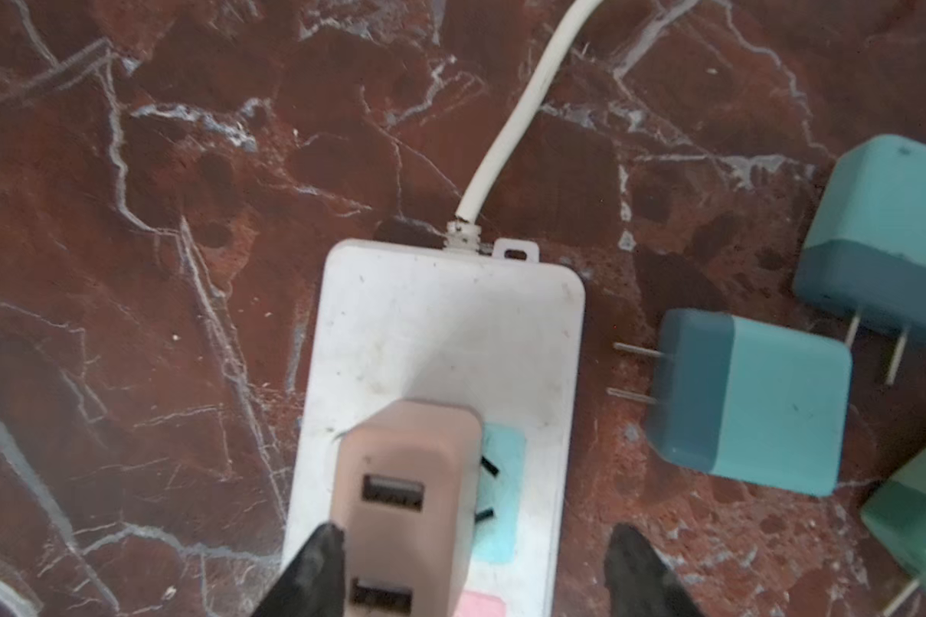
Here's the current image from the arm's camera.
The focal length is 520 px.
<question>how far till the fingertips are even with the blue socket block seen at (904, 257)
Use metres. Round it. Return JSON.</question>
<answer>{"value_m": 0.06}</answer>
<question>Quick sanity check: is the power strip seen at (444, 328) closer than 0.1 metres to the end effector tips? Return JSON.</question>
<answer>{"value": true}</answer>
<question>Left or right: where is the blue socket block seen at (904, 257) relative to the jaws? Return JSON.</question>
<answer>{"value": "right"}</answer>
